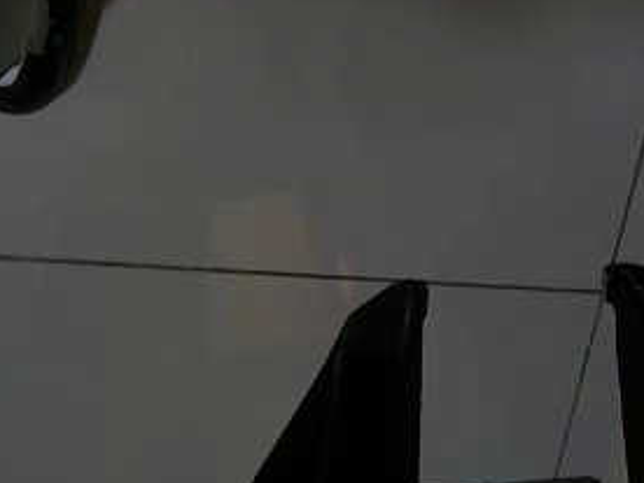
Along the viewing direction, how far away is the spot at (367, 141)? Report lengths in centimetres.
61.7 cm

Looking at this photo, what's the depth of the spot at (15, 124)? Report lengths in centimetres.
58.3 cm

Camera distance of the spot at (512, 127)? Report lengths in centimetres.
62.4 cm

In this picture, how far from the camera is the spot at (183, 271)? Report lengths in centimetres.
64.3 cm

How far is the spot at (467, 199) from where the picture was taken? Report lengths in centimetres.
64.5 cm

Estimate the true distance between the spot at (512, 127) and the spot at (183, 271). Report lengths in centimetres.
23.8 cm

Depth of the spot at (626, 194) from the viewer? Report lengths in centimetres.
65.8 cm

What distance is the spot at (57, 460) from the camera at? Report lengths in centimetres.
68.7 cm

